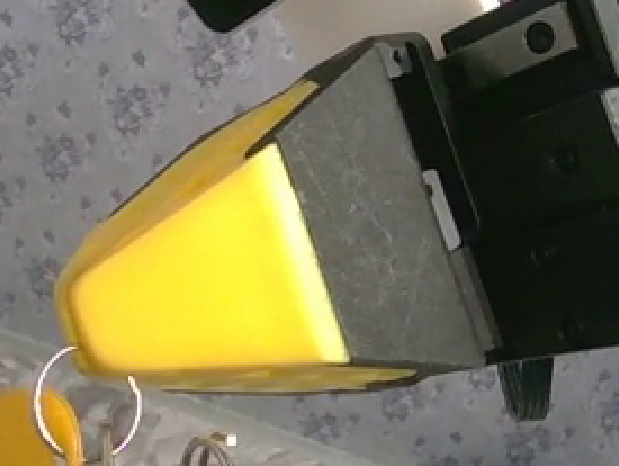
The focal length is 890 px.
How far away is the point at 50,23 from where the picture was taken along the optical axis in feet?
2.27

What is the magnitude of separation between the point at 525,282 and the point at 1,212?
2.316ft

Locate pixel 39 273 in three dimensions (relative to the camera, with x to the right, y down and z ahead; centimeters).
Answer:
(-25.6, 3.8, 82.1)

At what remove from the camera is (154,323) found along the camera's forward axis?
0.13 m

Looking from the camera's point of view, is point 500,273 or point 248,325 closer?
point 248,325

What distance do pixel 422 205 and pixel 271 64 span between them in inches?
21.10

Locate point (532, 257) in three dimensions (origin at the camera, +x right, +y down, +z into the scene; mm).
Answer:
(41, 5, 166)

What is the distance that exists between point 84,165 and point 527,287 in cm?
63.4

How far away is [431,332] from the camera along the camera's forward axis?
14.9 cm

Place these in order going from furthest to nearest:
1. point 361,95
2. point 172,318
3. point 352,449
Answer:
point 352,449 → point 361,95 → point 172,318

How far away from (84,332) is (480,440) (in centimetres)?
72.0

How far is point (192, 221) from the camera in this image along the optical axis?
0.430 ft

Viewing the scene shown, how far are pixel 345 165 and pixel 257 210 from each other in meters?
0.02

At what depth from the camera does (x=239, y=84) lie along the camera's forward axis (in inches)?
27.09

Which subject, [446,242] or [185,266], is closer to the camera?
[185,266]

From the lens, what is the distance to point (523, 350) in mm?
170

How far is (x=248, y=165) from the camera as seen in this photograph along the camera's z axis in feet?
0.43

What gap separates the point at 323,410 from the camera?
82.3 centimetres

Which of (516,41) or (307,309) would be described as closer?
(307,309)

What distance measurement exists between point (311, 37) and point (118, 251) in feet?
0.32

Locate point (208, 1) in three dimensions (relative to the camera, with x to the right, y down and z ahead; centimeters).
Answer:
(-2.3, -5.3, 19.9)

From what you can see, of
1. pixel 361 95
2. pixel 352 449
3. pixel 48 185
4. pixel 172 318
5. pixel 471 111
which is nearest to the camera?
pixel 172 318

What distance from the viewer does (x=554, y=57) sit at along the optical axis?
167 millimetres
